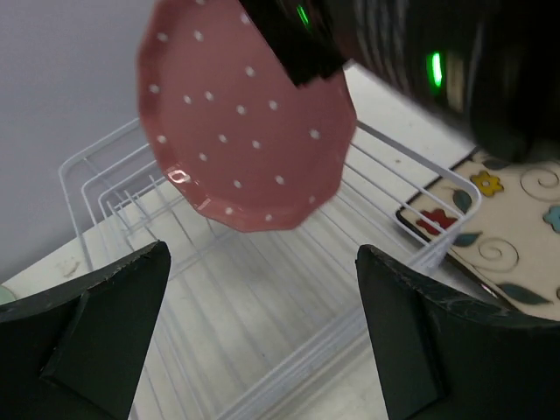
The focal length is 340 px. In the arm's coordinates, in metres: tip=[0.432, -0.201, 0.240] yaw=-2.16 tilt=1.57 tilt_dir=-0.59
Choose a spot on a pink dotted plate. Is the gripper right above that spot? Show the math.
Pink dotted plate: at (249, 144)
Spot straight below the gripper: (319, 380)
Offset right in the image ≈ -0.026 m
Offset up in the image ≈ 0.138 m
Image right, in the arm's axes = (cos(yaw), sin(yaw)) = (cos(-2.16), sin(-2.16)) = (-0.556, -0.831)
Image up, in the arm's axes = (-sin(yaw), cos(yaw)) = (0.831, -0.556)
Move = offset right × image right + offset up × image up = -0.026 × (-0.556, -0.831) + 0.138 × (0.831, -0.556) = (0.129, -0.055) m
New position = tip + move = (0.432, -0.201) + (0.129, -0.055) = (0.561, -0.256) m
Length of the move = √(0.129² + (-0.055)²) = 0.140 m
Lined up (within 0.02 m)? 0.140 ≥ 0.02, so no
